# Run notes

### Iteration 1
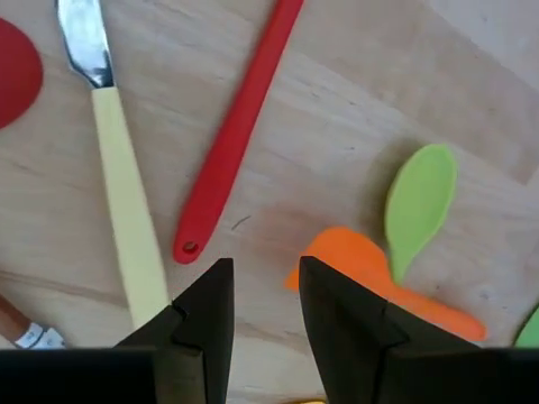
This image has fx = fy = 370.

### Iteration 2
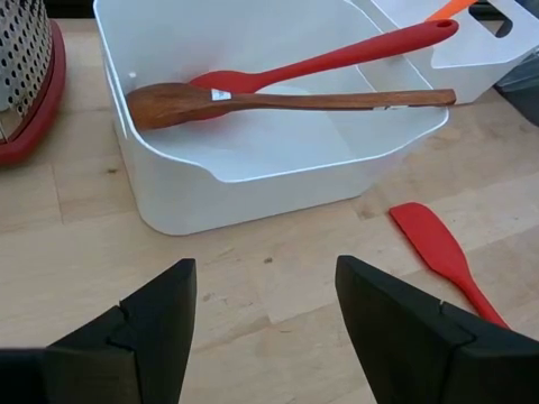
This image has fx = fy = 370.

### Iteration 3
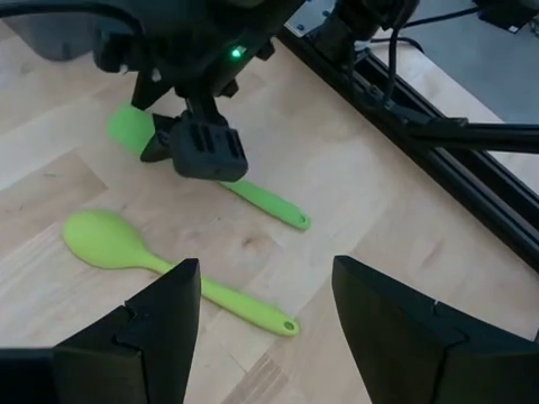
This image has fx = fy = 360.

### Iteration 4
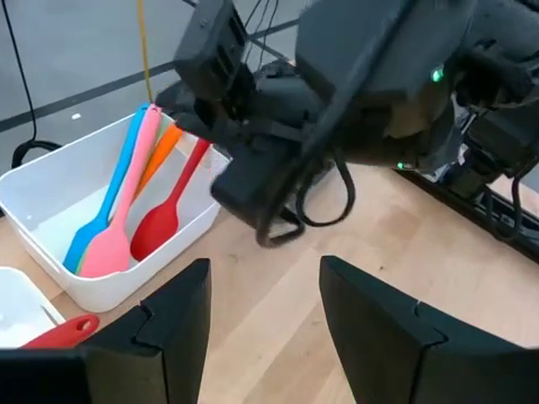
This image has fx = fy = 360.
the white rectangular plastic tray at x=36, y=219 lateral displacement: 0.208 meters to the left.
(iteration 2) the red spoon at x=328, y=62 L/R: Right.
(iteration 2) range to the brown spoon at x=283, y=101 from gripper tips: 0.159 meters.
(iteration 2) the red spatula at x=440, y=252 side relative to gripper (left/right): Right.
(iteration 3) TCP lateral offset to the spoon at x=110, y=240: 0.104 meters to the left.
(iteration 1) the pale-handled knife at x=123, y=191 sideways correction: 0.056 meters to the left.
